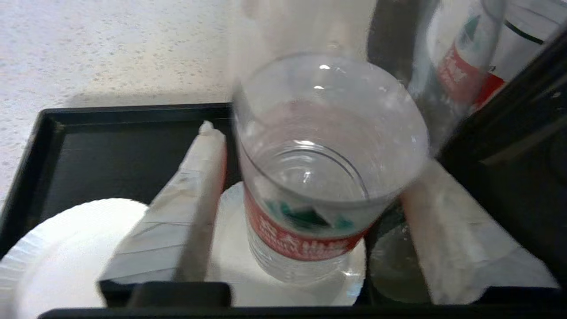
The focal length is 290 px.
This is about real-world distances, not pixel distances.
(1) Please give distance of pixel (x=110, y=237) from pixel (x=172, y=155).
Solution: 2.7 inches
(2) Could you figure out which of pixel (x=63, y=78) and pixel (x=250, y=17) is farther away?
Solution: pixel (x=250, y=17)
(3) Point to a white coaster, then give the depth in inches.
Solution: (x=230, y=257), 6.7 inches
